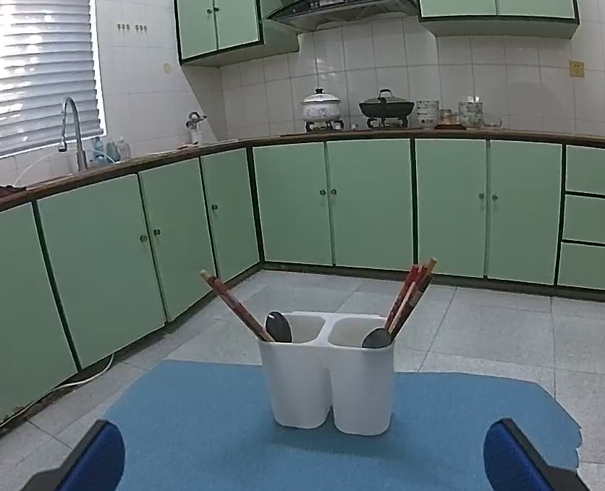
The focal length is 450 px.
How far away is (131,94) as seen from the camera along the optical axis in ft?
7.670

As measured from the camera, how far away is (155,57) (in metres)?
2.465

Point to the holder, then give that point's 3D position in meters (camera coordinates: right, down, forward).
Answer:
[331,380], at (0.032, 0.148, 0.473)

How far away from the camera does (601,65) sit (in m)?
1.905

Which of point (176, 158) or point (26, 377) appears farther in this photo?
point (176, 158)

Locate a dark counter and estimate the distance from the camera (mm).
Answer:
(448,133), 1965 mm

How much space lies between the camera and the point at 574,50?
1.958m

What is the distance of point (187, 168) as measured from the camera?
6.676 ft

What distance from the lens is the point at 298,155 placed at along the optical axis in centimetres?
235.9

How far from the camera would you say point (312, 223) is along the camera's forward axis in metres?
2.448

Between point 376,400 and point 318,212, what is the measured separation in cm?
198.3

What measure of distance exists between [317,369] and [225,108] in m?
2.908

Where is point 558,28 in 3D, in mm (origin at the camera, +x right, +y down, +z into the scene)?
(1249, -1128, 1756)

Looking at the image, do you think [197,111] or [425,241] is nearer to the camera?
[425,241]

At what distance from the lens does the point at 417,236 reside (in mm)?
2188

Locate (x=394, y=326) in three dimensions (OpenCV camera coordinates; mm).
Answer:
(90, 79, 426)

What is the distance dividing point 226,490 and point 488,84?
2474mm

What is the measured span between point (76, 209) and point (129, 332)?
0.566 meters

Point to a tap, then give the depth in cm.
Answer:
(80, 153), 191.7 cm
